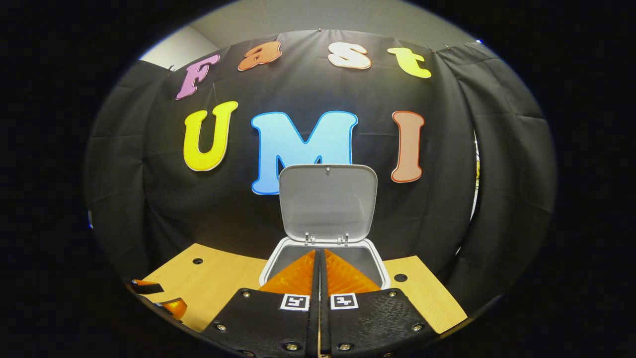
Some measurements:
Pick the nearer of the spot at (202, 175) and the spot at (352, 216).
The spot at (352, 216)
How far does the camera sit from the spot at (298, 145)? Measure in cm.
45.2cm
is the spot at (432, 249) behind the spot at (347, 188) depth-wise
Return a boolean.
True
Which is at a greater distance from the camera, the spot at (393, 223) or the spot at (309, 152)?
The spot at (393, 223)
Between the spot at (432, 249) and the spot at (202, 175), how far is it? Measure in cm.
103.9cm
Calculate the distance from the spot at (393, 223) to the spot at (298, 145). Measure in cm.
45.7cm
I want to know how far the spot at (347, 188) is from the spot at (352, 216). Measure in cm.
6.9cm
